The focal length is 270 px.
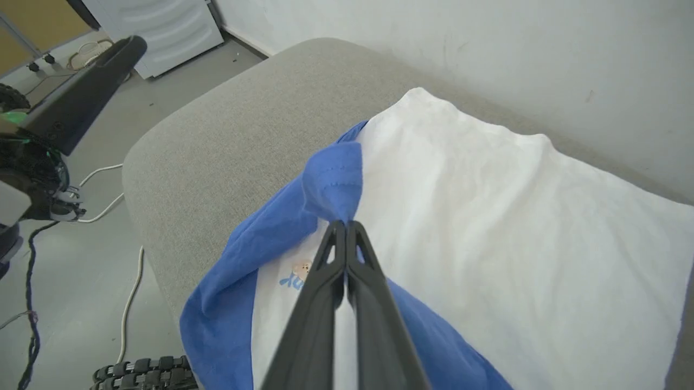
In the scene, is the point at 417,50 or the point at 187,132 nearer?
the point at 187,132

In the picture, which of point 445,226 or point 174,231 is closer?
point 445,226

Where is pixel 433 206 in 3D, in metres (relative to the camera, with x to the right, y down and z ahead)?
(0.086, 0.012, 0.264)

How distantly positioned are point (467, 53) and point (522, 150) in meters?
0.29

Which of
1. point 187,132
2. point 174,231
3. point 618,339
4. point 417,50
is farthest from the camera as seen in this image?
point 417,50

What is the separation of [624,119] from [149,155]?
0.71 meters

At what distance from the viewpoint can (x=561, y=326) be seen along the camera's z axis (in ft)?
0.64

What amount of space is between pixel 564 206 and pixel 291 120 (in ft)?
1.09

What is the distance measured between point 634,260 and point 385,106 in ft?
0.99

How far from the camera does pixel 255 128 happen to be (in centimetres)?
38.0

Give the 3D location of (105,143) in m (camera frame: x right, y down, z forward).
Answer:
(-1.193, -0.253, 1.281)

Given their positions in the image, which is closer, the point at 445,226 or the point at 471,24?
the point at 445,226

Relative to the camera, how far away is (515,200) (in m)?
0.26

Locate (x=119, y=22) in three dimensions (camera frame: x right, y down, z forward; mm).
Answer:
(-1170, -886, 1306)

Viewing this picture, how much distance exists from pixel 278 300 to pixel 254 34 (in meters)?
1.35

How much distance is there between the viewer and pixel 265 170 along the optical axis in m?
0.33

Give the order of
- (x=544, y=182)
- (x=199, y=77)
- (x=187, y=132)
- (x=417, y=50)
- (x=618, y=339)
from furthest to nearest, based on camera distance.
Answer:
1. (x=199, y=77)
2. (x=417, y=50)
3. (x=187, y=132)
4. (x=544, y=182)
5. (x=618, y=339)

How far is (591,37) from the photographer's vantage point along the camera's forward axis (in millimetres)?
338

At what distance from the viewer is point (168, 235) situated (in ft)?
1.05

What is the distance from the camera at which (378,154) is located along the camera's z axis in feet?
1.03

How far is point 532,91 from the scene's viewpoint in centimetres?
44.6

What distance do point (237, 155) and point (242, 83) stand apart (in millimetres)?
185

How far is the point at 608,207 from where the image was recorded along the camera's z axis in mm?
247
